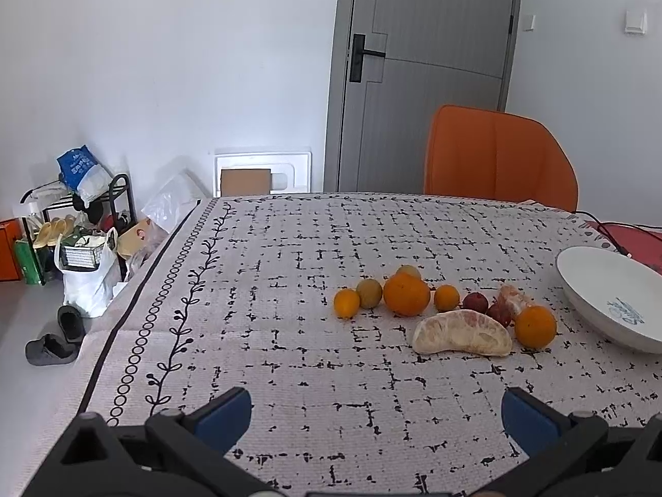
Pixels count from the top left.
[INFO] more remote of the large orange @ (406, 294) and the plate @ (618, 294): the plate
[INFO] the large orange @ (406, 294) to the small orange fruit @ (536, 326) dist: 5 inches
